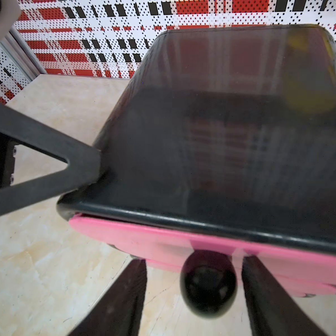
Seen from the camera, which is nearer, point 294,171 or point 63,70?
point 294,171

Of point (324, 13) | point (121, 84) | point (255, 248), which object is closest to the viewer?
point (255, 248)

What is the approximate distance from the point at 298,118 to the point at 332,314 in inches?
8.61

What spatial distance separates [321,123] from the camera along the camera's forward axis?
0.347ft

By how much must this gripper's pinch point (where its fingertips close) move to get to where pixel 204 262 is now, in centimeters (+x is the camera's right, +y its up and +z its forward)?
(0.6, 0.4, 0.0)

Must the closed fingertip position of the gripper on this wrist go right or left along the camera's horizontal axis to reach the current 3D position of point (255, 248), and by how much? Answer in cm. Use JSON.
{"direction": "right", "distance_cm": 2.8}

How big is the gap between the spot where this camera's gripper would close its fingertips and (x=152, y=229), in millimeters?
28

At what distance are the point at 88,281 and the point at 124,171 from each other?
22.6 centimetres

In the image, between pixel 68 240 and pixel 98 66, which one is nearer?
pixel 68 240

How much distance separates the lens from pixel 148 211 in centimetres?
9.7

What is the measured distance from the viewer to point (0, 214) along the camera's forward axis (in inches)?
3.58

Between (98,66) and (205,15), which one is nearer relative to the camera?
(205,15)

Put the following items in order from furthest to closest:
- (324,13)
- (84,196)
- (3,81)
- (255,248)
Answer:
(3,81)
(324,13)
(84,196)
(255,248)

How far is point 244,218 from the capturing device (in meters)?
0.09

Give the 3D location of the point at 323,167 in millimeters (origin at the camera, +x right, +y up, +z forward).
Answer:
(83, 0, 90)

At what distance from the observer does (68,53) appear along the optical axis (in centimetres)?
58.7

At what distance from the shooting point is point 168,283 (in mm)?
246

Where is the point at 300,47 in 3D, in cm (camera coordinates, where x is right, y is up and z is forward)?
(11.8, 10.0, 15.2)

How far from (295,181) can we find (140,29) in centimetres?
49.0

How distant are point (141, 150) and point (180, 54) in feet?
0.37

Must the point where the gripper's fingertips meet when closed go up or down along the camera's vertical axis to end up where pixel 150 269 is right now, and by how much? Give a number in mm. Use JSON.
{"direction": "down", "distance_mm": 78}

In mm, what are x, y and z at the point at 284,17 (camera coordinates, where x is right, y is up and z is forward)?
(217, 261, 321)

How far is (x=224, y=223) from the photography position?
0.09 meters

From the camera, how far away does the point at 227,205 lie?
90 millimetres

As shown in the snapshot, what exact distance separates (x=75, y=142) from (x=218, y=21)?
1.331 feet

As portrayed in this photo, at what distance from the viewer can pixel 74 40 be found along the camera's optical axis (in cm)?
54.4

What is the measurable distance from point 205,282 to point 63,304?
25.5 cm
